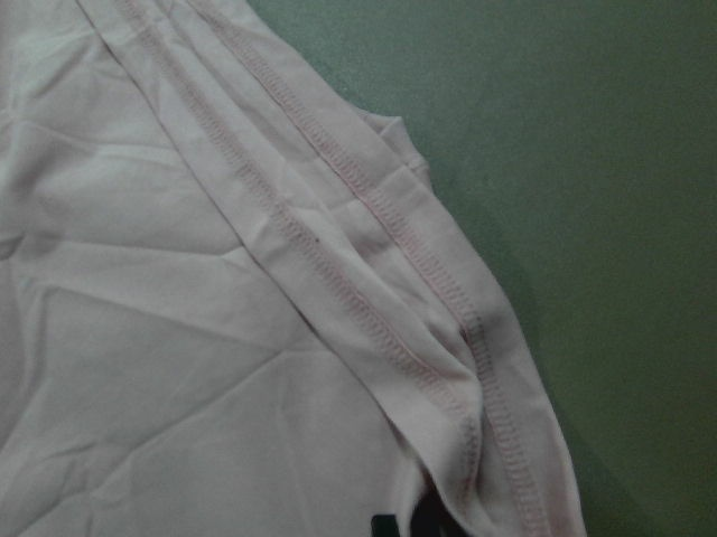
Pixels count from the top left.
depth of the spot at pixel (474, 113):
19.4 cm
d(the spot at pixel (213, 175), the spot at pixel (653, 199)):
15.6 cm
nearer the camera, the spot at pixel (90, 511) or the spot at pixel (390, 72):
the spot at pixel (90, 511)
depth reading for the spot at pixel (270, 352):
17.2 cm
the spot at pixel (234, 521) depth estimate:
15.8 cm
